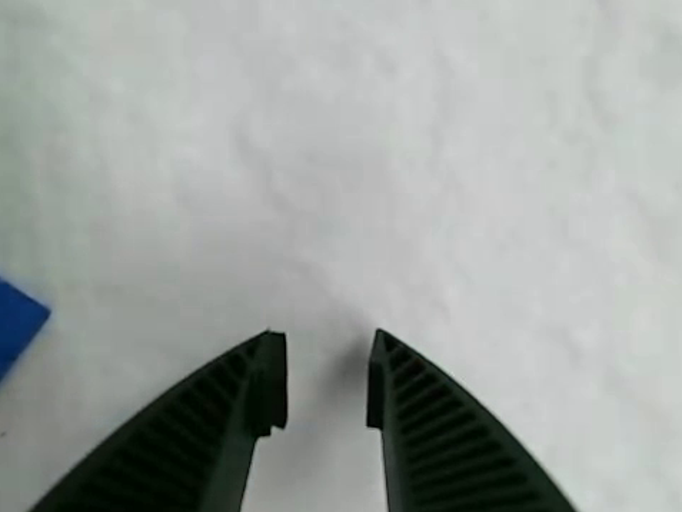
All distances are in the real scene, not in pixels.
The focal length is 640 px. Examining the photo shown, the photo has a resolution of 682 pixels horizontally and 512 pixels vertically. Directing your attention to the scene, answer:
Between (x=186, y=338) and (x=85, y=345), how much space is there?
2.4 cm

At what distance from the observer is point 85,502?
8.5 cm

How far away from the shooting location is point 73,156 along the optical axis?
0.144m

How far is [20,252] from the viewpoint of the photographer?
0.147 m

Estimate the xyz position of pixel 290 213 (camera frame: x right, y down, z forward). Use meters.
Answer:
(-0.011, -0.010, 0.145)

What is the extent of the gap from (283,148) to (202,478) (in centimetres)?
7.7

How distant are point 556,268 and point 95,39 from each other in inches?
4.53

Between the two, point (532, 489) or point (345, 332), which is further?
point (345, 332)

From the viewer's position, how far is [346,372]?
148 mm

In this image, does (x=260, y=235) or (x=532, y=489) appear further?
(x=260, y=235)

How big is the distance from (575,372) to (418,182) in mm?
57

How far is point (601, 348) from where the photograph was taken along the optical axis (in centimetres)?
15.0

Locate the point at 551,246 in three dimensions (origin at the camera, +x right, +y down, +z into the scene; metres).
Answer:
(0.047, -0.002, 0.148)

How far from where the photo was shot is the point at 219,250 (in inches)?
5.74

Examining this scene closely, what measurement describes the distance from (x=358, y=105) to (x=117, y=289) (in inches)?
2.72

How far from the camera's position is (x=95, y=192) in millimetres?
145

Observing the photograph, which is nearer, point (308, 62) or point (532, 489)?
point (532, 489)

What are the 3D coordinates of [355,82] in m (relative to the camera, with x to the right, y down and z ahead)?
(0.003, -0.038, 0.143)

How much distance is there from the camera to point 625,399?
5.93 inches

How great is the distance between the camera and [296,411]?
0.149 meters
